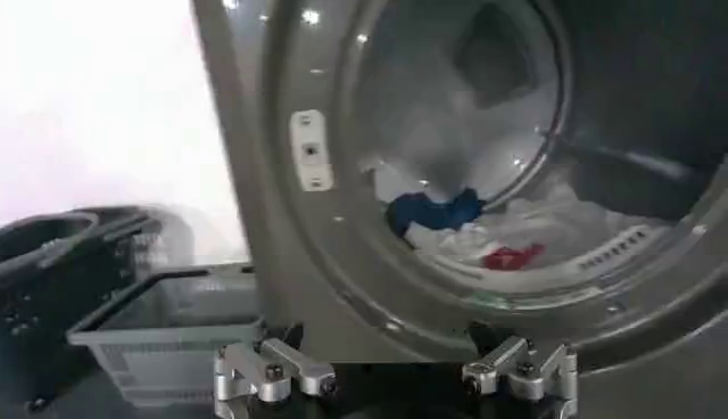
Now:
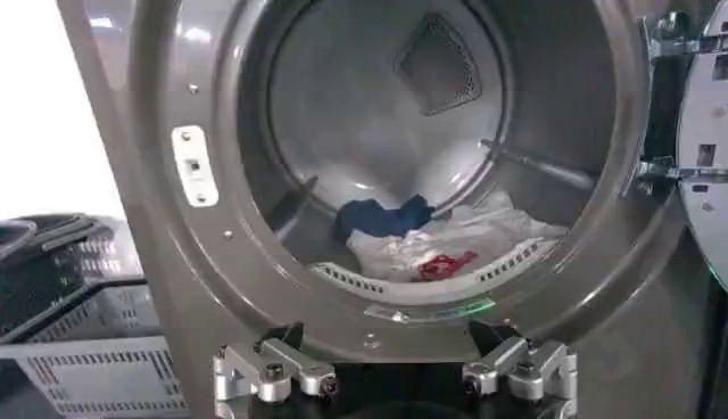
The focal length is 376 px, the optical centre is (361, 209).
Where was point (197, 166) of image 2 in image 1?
[312, 151]
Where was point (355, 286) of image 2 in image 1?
[457, 275]
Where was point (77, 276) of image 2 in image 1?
[132, 268]
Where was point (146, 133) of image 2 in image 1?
[269, 118]
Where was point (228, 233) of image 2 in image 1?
[338, 219]
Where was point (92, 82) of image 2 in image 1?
[220, 67]
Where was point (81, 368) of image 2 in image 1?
[150, 355]
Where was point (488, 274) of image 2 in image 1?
[589, 263]
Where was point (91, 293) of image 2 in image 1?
[148, 284]
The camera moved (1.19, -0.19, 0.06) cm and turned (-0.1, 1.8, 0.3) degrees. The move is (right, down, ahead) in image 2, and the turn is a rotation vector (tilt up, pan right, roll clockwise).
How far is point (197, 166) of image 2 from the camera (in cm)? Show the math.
In image 1: (312, 151)
Lens distortion: small
Without the rotation = (312, 151) rotated by (0.1, -1.8, -0.3) degrees = (300, 150)
Shift in x = 300 - 197 = 103 px
Pixels from centre = 300 - 361 = -61 px
Depth = (focal length * move right - pixels from centre * move ahead) / shift = (376 * 1.19 - (-61) * 0.06) / 103 = (447.44 - (-3.66)) / 103 = 451.1 / 103 = 4.4 cm
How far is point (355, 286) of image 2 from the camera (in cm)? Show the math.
In image 1: (457, 275)
Lens distortion: small
Without the rotation = (457, 275) rotated by (0.1, -1.8, -0.3) degrees = (445, 273)
Shift in x = 445 - 355 = 90 px
Pixels from centre = 445 - 361 = 84 px
Depth = (focal length * move right - pixels from centre * move ahead) / shift = (376 * 1.19 - 84 * 0.06) / 90 = (447.44 - 5.04) / 90 = 442.4 / 90 = 4.9 cm
